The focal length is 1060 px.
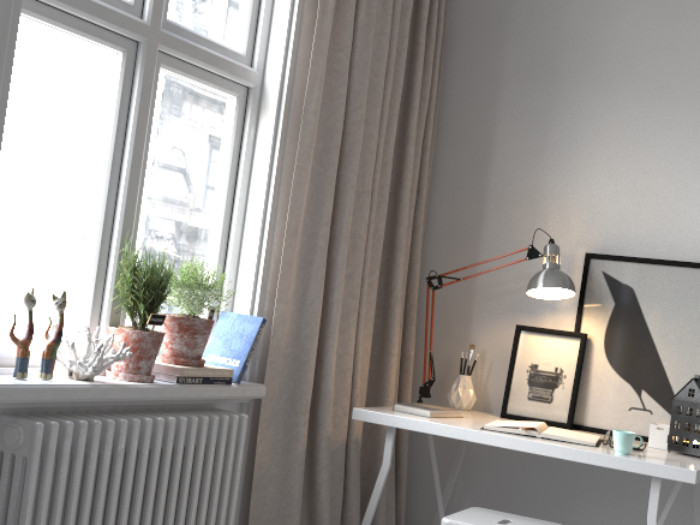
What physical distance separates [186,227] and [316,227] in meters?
0.43

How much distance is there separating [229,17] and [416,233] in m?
1.12

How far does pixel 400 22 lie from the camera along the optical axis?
3.84 metres

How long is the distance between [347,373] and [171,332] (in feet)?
2.54

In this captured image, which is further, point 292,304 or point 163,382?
point 292,304

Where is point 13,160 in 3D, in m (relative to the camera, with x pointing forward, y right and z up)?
(2.68, -0.84, 0.25)

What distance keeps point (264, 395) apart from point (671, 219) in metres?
1.51

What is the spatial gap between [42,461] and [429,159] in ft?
6.57

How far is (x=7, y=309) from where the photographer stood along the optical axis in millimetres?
2706

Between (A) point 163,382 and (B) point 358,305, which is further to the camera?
(B) point 358,305

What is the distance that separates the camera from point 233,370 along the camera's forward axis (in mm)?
3182

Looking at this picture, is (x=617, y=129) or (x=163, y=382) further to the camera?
(x=617, y=129)

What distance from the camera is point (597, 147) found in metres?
3.79

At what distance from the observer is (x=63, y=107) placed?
2.80 metres

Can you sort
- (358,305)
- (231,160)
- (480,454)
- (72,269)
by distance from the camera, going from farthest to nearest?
(480,454) > (358,305) > (231,160) > (72,269)

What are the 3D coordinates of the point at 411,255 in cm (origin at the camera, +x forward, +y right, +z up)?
(400, 23, 3)

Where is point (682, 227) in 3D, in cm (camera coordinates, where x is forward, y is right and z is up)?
(361, 114, 12)

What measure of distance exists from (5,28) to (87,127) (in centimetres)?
48

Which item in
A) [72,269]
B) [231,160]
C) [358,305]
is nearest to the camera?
[72,269]

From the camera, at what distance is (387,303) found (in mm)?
3849

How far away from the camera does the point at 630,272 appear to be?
3.64 metres

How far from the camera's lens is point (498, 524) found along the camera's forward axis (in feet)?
10.0

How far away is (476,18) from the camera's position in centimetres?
409
